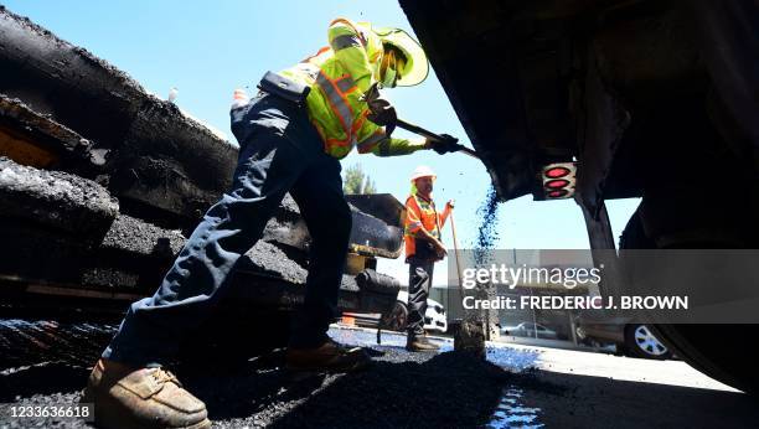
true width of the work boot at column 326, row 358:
0.1 m.
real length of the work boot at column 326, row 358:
0.3 m.
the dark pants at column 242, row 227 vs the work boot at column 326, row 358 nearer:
The dark pants.
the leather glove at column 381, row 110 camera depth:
1.7 m.
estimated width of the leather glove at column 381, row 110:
0.1 m.
